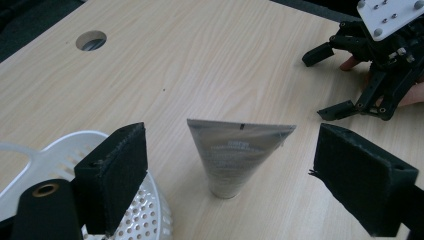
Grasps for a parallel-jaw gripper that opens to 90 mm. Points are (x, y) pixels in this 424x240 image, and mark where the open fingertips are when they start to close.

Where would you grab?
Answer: [[179, 150], [291, 151]]

